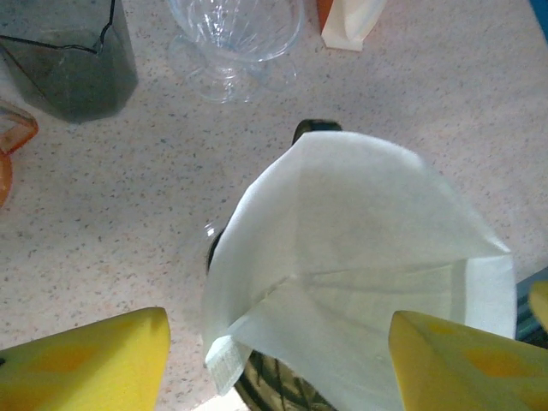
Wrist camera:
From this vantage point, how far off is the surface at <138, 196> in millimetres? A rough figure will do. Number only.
278
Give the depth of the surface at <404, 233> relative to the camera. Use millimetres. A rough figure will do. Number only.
133
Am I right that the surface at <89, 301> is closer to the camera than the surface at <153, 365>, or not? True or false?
False.
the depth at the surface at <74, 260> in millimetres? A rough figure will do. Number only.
254
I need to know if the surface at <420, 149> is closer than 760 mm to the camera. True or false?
True.
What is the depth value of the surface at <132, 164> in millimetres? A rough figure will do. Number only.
281
